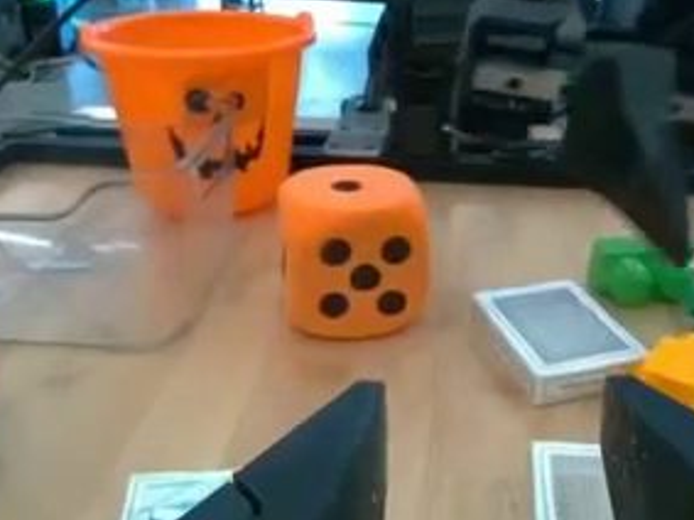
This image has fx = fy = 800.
Q1. What's the 3D distance the orange die at pixel 356,246 to pixel 153,320, in cm? Number only.
A1. 13.6

Q2. Of the orange die at pixel 356,246 and pixel 545,484, is the latter farther from the camera? Reply YES or NO.
A2. NO.

Q3. Let me know the depth of pixel 153,320. Answer in cm. Number only.
A3. 47.9

Q4. Where along the depth axis is pixel 528,310, counting from the camera, in cm? Number only.
A4. 44.6

Q5. Range to pixel 302,307, in cm? Number only.
A5. 44.9

Q6. Camera-to-pixel 217,293 range, in cm? Number only.
A6. 51.2

Q7. depth from camera for pixel 371,273
Answer in cm. Number only.
A7. 43.6

Q8. Estimate the distance between the camera and pixel 33,256. Answer in cm. Number only.
A8. 52.3

